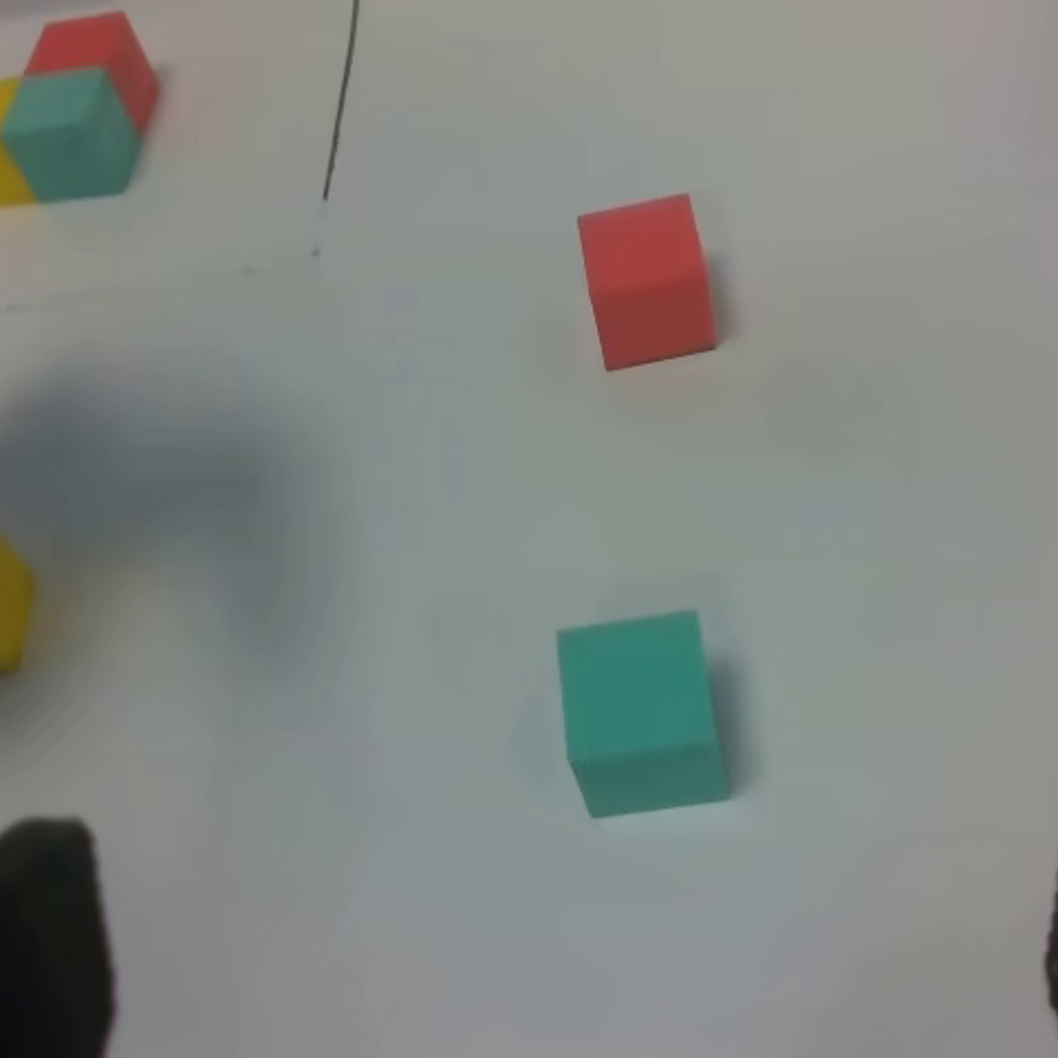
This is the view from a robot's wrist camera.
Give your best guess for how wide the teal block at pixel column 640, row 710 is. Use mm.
About 39 millimetres across.
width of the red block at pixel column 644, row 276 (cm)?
Close to 4.0 centimetres.
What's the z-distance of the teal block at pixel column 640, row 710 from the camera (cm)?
34.9 centimetres from the camera.
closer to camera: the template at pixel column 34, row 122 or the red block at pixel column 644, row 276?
Should be the red block.
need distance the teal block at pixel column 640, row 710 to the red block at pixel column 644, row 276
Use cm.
Around 16.6 centimetres, point to point.
